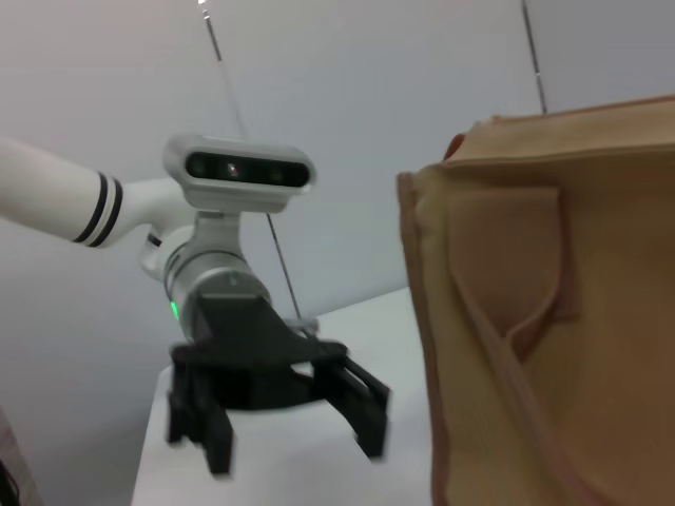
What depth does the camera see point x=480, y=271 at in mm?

about 296 mm

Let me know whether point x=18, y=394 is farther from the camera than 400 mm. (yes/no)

yes

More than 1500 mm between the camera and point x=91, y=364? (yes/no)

no

